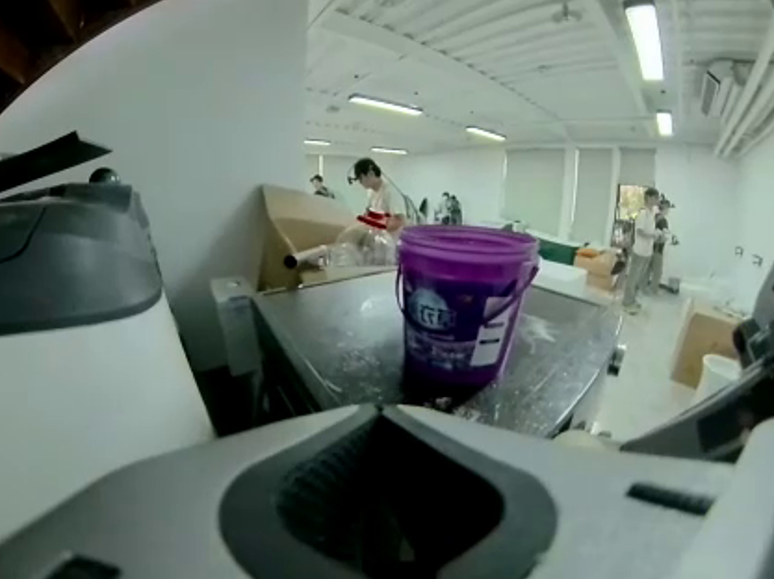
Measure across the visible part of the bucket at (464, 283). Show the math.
Real size ≈ 12.7 cm
Edge pixels: (400, 303), (518, 309)
Apparent size = √((518 - 400)² + (309 - 303)²) = 118 px
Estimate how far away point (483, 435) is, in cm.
7.7
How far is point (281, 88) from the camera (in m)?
1.28
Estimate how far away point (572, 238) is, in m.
4.81
